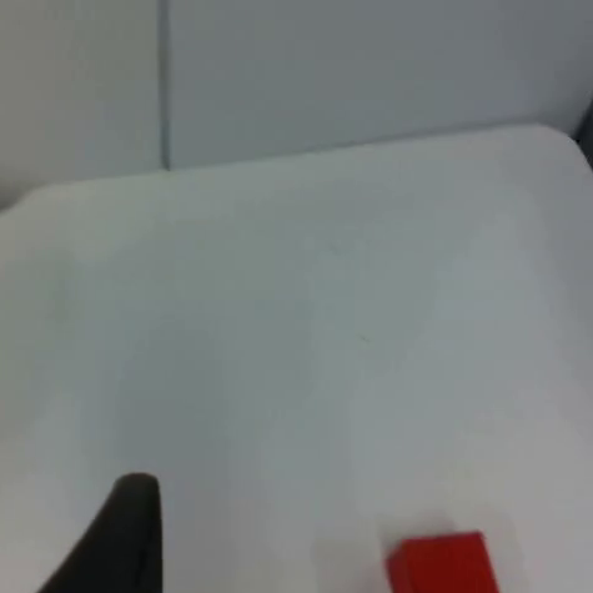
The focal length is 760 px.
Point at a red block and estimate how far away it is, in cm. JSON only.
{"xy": [438, 568], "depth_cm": 45.3}
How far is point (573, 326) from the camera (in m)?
0.60
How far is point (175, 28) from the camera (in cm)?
55.5
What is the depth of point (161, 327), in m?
0.60
